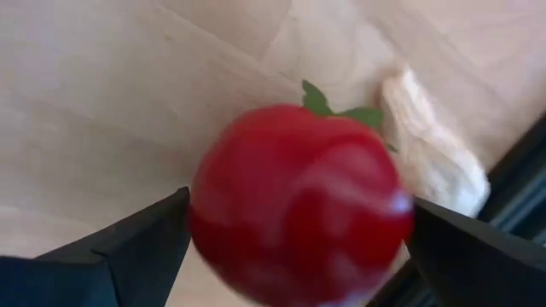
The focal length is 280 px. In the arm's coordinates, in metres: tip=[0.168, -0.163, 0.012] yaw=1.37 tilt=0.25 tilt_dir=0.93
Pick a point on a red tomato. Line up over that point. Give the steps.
Red tomato: at (299, 205)
Where the gripper would land: (300, 202)
Gap right in the image ≈ -0.010 m
Gap up in the image ≈ 0.020 m
Image right, in the arm's axes = (cos(yaw), sin(yaw)) = (cos(1.37), sin(1.37)) = (0.199, 0.980)
Image up, in the arm's axes = (-sin(yaw), cos(yaw)) = (-0.980, 0.199)
Move = gap right × image right + gap up × image up = -0.010 × (0.199, 0.980) + 0.020 × (-0.980, 0.199) = (-0.022, -0.006) m
Goal = tip + move = (0.168, -0.163) + (-0.022, -0.006) = (0.146, -0.169) m
Distance to move = √((-0.022)² + (-0.006)²) = 0.023 m
Lined up before moving (within 0.02 m)? 0.023 ≥ 0.02, so no
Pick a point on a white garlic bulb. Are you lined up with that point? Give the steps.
White garlic bulb: at (431, 145)
Where the gripper would land: (300, 202)
Gap right in the image ≈ 0.058 m
Gap up in the image ≈ 0.018 m
Image right, in the arm's axes = (cos(yaw), sin(yaw)) = (cos(1.37), sin(1.37)) = (0.199, 0.980)
Image up, in the arm's axes = (-sin(yaw), cos(yaw)) = (-0.980, 0.199)
Move = gap right × image right + gap up × image up = 0.058 × (0.199, 0.980) + 0.018 × (-0.980, 0.199) = (-0.006, 0.060) m
Goal = tip + move = (0.168, -0.163) + (-0.006, 0.060) = (0.162, -0.103) m
Distance to move = √((-0.006)² + 0.060²) = 0.060 m
Lined up (within 0.02 m)? 0.060 ≥ 0.02, so no
